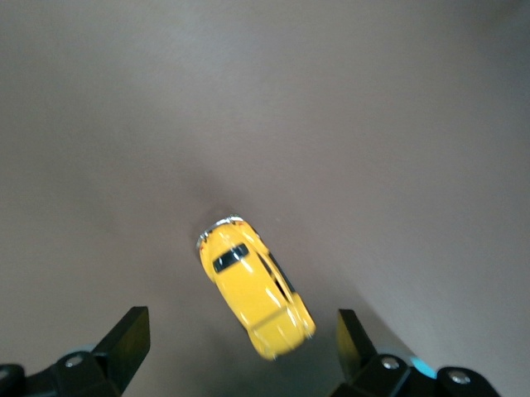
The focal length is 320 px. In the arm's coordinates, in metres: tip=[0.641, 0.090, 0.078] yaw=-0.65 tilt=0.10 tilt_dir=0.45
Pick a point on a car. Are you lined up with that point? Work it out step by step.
Car: pixel (252, 290)
Where the gripper would land: (246, 285)
Gap right in the picture ≈ 0.004 m
Gap up in the picture ≈ -0.003 m
Picture right, in the arm's axes = (cos(yaw), sin(yaw)) = (cos(-0.65), sin(-0.65)) = (0.796, -0.605)
Picture up, in the arm's axes = (-sin(yaw), cos(yaw)) = (0.605, 0.796)
Move = gap right × picture right + gap up × picture up = 0.004 × (0.796, -0.605) + (-0.003) × (0.605, 0.796) = (0.001, -0.005) m
New position = tip + move = (0.641, 0.090) + (0.001, -0.005) = (0.642, 0.085) m
Length of the move = √(0.001² + (-0.005)²) = 0.005 m
Lined up (within 0.02 m)? 0.005 < 0.02, so yes
